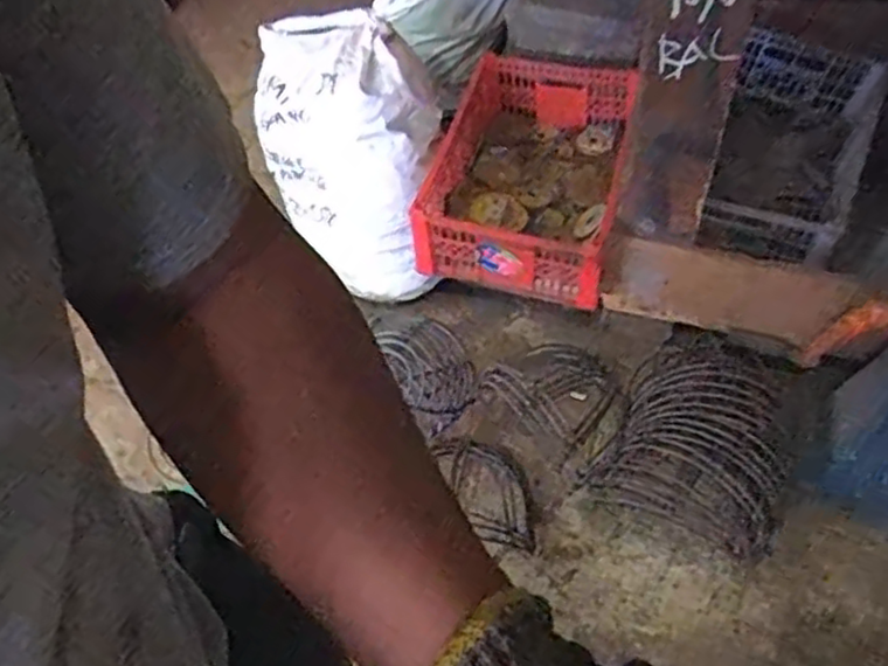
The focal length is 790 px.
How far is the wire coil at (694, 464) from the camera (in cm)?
126.0
